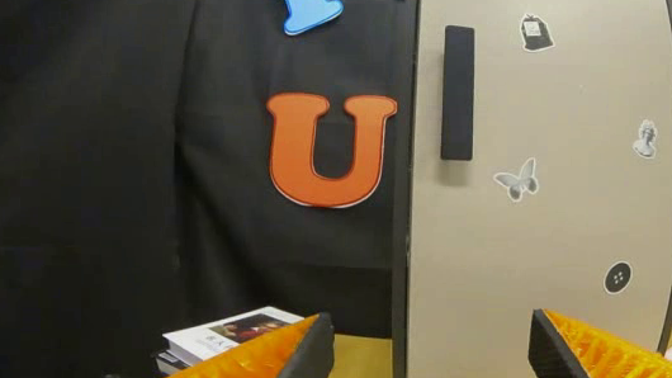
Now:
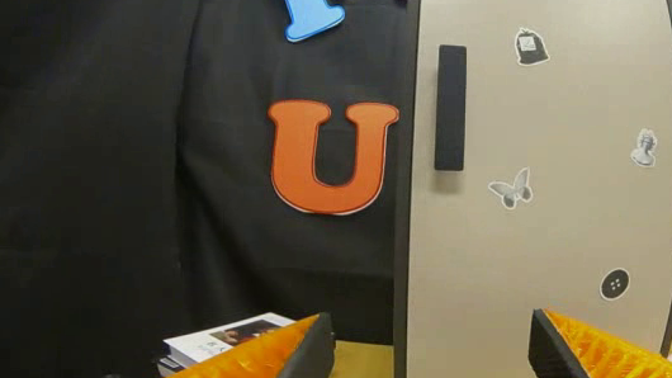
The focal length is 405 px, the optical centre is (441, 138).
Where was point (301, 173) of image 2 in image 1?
[299, 166]
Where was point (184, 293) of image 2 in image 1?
[183, 287]
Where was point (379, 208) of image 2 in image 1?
[378, 201]
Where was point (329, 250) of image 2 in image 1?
[328, 244]
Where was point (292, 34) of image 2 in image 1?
[290, 28]
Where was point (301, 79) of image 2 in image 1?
[299, 72]
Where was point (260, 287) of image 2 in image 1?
[259, 281]
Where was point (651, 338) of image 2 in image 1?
[650, 332]
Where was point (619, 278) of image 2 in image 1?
[622, 271]
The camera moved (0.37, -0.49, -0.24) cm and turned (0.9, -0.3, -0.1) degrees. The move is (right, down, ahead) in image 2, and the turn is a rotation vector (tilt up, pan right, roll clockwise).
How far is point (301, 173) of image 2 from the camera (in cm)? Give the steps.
In image 1: (299, 166)
Lens distortion: too large to triangulate
Depth by eye ~ 84.6 cm
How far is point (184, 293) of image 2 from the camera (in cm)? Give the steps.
In image 1: (183, 287)
Lens distortion: too large to triangulate
Depth by eye ~ 76.7 cm
